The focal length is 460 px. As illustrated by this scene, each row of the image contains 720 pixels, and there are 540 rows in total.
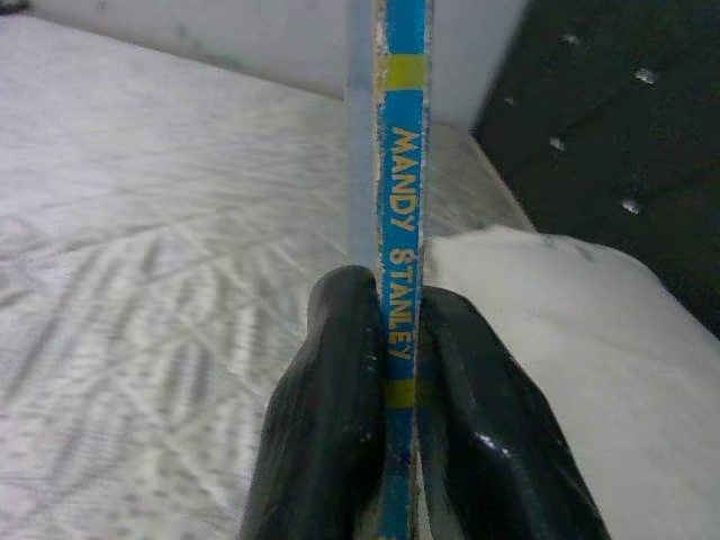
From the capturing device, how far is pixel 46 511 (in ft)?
1.186

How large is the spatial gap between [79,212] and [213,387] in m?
0.346

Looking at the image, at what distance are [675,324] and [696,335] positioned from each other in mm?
25

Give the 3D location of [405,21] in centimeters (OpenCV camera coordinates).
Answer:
(0.6, -3.8, 7.1)

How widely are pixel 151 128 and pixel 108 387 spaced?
582mm

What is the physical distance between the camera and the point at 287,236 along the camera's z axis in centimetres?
73.3

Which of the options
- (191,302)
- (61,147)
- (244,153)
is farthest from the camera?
(244,153)

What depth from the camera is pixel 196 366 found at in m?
0.502

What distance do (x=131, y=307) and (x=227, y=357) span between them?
5.14 inches

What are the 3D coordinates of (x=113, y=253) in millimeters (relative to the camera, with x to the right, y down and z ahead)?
(-327, -20, 592)

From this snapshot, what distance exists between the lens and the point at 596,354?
1.615 ft

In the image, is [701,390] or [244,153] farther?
[244,153]

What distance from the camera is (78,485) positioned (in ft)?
1.249

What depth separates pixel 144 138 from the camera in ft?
2.726

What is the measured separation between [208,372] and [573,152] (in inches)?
32.08

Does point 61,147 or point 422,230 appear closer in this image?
point 422,230

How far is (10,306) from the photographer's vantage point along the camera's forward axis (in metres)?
0.491

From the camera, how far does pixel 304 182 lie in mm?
880

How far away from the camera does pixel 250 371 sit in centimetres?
51.8

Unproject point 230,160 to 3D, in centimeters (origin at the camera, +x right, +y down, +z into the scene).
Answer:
(-25.4, -20.5, 86.1)

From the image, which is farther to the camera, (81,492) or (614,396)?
(614,396)

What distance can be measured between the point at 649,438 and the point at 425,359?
17.32 inches

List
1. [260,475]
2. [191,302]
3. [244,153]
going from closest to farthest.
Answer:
[260,475]
[191,302]
[244,153]
